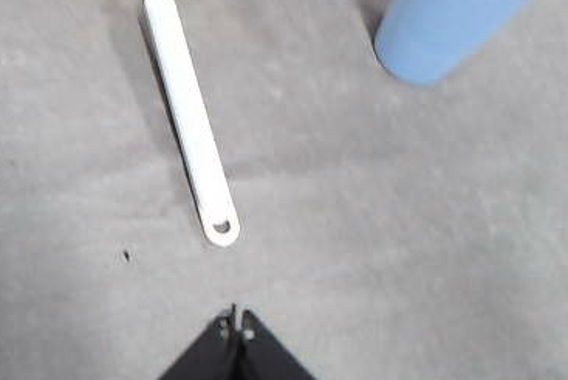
What's the approach distance from the fingertips to the handle at (215, 207), in centimeters? Tell me briefly.
Answer: Something like 24.1 cm.
Which way is the handle at (215, 207) from the gripper, left or right? Tell me briefly.
Answer: For the handle at (215, 207), it's left.
How big a vertical shift, in the gripper's frame, aims the gripper at the cup at (432, 5), in centimeters? Tell me briefly.
Answer: 2.7 cm up in the wrist view.
How far in the gripper's pointing direction does the cup at (432, 5) lie beyond the fingertips, in centimeters? Tell me briefly.
Answer: About 33.4 cm, forward only.
